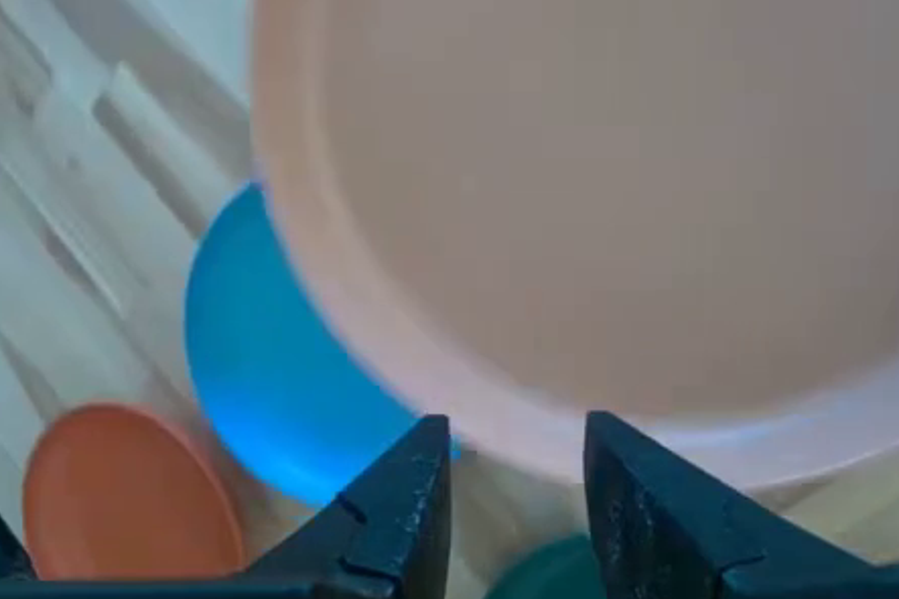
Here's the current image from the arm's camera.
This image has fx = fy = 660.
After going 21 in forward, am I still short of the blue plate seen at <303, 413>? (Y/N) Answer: N
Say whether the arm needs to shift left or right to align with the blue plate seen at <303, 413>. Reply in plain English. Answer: For alignment with the blue plate seen at <303, 413>, the direction of travel is left.
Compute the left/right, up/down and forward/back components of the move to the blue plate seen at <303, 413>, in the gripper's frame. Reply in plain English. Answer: Using the gripper's own axes, the move from the fingertips to the blue plate seen at <303, 413> is 4.2 in left, 5.4 in down and 10.8 in forward.
